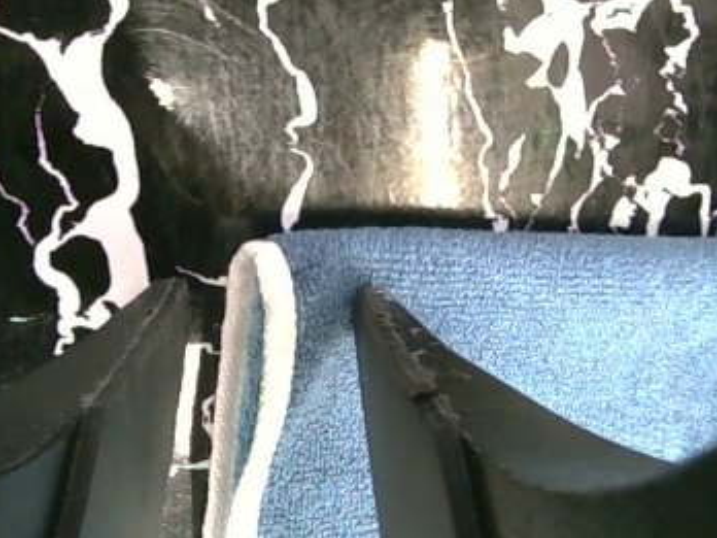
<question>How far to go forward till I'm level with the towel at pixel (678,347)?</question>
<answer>Around 1.3 centimetres forward.</answer>
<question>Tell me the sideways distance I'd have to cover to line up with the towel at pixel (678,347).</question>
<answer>Close to 9.5 centimetres to the right.</answer>
